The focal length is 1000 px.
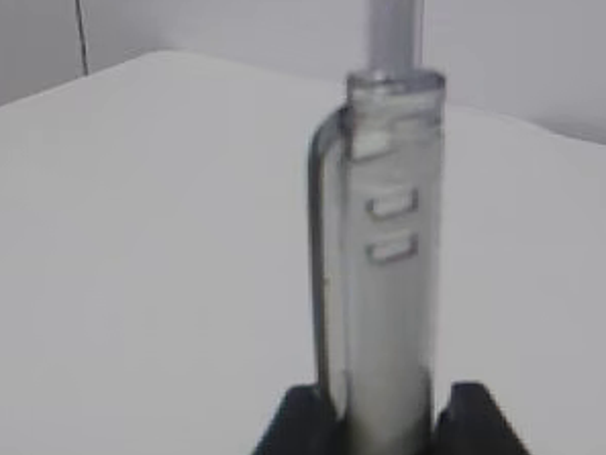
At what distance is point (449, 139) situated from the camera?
2.680 ft

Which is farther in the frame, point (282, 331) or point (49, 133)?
point (49, 133)

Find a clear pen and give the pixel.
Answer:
(386, 223)

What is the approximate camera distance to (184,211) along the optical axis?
0.702 metres

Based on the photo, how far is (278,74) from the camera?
3.194 feet

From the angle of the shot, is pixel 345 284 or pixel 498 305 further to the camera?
pixel 498 305

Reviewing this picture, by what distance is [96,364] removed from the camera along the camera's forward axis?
1.768 feet

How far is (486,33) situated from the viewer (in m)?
0.842

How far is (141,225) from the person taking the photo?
0.684m

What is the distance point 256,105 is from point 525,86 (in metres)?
0.238

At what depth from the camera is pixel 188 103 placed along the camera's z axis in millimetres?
906

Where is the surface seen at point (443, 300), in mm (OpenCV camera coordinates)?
(83, 43, 587)

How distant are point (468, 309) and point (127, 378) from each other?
0.194 m

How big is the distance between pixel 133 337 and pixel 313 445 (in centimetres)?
47.1

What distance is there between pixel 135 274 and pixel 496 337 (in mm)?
224

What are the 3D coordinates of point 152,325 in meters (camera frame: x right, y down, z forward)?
(-0.084, 0.054, 0.570)

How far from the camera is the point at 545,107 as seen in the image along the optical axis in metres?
0.838

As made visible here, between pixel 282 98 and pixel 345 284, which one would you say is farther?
pixel 282 98
